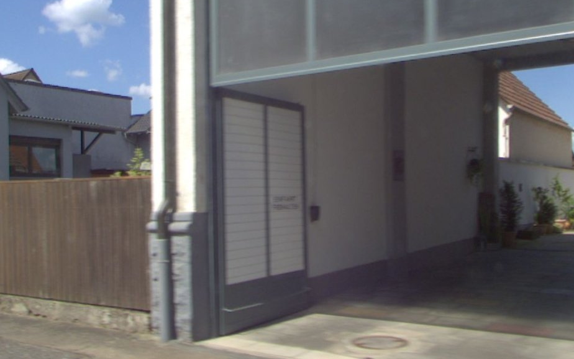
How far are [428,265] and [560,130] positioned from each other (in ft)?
45.1

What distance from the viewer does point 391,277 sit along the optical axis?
9.89 meters

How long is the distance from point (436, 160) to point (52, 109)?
27213 millimetres

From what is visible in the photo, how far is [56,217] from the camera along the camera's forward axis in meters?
7.03

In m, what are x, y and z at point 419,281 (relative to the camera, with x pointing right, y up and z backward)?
(2.05, -1.53, -9.54)

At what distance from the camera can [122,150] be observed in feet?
124

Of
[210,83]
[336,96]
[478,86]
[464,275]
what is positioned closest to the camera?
[210,83]

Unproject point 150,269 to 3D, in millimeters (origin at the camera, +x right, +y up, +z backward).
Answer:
(-1426, -905, -6289)

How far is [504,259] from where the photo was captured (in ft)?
40.0

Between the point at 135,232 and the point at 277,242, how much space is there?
1.64 metres

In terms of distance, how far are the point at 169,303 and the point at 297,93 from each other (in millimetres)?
3270

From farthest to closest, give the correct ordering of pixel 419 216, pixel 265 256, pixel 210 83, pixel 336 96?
pixel 419 216 > pixel 336 96 > pixel 265 256 > pixel 210 83

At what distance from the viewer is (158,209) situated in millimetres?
6219

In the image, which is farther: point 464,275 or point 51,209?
point 464,275

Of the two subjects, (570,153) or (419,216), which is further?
(570,153)

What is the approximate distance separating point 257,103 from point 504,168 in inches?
418

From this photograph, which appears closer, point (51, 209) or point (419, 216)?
point (51, 209)

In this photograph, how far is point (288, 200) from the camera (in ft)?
24.0

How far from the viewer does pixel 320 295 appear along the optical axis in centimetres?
818

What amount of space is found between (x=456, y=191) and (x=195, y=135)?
314 inches

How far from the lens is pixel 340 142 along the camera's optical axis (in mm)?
8828

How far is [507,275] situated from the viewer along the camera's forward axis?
10075 millimetres

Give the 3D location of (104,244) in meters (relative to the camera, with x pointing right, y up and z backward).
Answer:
(-2.02, -0.69, -6.65)
